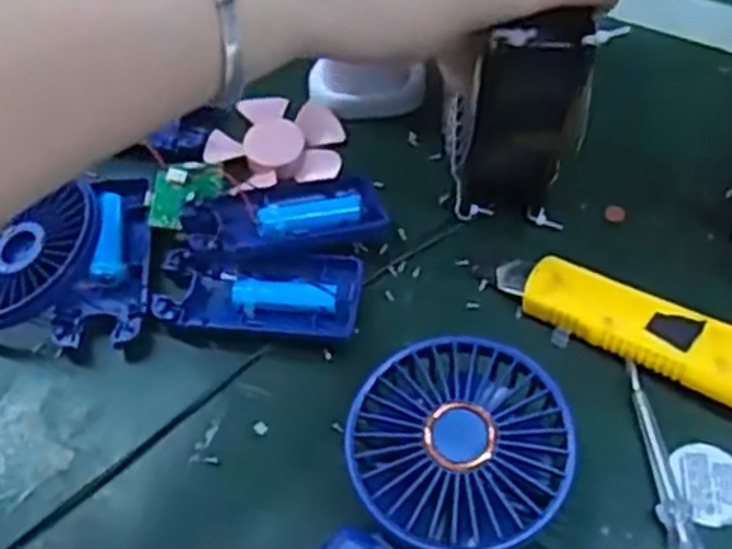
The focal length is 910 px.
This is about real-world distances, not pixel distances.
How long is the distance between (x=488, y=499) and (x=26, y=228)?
25.7 centimetres

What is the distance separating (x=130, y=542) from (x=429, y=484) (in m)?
0.131

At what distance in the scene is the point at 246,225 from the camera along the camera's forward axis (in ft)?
1.444

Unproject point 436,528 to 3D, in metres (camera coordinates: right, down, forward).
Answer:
(0.026, 0.094, 0.336)

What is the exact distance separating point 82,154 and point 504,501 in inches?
7.66

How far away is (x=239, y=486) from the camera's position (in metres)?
0.389

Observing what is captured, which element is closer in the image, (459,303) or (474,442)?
(474,442)

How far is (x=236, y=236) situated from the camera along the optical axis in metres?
0.440

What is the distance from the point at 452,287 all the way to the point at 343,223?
0.198 feet

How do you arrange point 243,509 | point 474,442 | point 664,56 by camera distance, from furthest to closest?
point 664,56
point 243,509
point 474,442

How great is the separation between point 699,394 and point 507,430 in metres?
0.098

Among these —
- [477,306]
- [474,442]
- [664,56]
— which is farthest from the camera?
[664,56]

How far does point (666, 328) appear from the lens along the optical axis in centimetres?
39.7

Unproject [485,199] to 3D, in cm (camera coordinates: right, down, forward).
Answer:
(6.0, -3.7, 45.7)

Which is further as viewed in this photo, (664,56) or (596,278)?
(664,56)

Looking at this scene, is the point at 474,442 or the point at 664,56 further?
the point at 664,56

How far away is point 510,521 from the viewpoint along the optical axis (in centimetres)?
33.7

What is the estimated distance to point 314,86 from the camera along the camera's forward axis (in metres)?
0.494

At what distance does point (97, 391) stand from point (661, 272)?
0.267 meters

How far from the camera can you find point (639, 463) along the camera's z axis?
0.381 m

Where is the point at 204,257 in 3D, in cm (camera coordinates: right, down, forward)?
(-7.8, -0.8, 44.0)

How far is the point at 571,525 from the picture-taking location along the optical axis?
37.4 cm

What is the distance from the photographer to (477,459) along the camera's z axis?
13.62 inches
